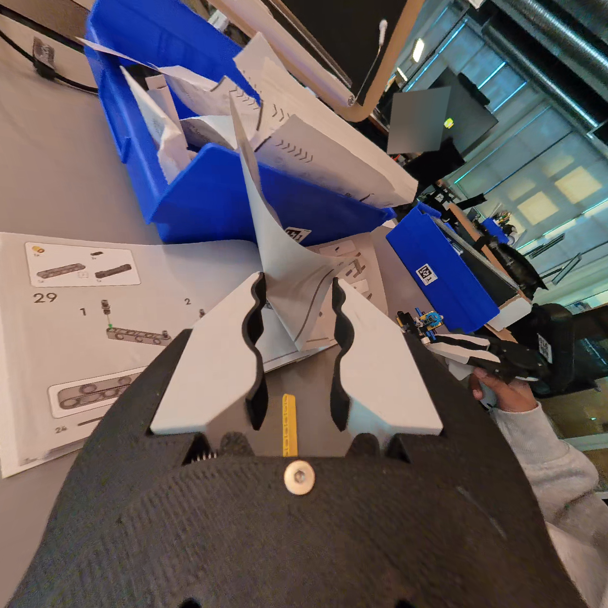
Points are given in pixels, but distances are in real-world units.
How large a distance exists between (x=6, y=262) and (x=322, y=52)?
1.248 feet

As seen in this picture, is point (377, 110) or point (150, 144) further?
point (377, 110)

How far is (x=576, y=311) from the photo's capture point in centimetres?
417.4

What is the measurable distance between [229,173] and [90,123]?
175 millimetres

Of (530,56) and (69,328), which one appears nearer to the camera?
(69,328)

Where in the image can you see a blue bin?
(213, 204)

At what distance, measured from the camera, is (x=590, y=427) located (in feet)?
10.179

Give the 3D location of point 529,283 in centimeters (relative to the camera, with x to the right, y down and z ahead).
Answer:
(127.6, -11.4, 144.4)

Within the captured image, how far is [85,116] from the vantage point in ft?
0.760

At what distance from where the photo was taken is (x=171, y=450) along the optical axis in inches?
2.28

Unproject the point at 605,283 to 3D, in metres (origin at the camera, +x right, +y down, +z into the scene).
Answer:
(5.135, -0.347, 4.338)

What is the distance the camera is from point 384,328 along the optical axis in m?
0.095

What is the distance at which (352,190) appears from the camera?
0.835 feet

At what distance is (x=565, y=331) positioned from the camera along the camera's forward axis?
338 millimetres

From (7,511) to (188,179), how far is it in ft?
0.583

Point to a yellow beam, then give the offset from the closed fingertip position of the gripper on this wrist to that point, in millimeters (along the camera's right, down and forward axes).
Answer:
[289,424], offset (-11, 107, 43)

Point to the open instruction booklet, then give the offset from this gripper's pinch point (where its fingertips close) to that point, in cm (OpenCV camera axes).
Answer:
(82, 329), offset (-12.7, 2.9, -0.6)

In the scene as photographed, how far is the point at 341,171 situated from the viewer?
21.7 centimetres

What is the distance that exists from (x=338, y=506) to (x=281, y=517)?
0.010 meters

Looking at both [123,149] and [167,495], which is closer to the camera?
[167,495]
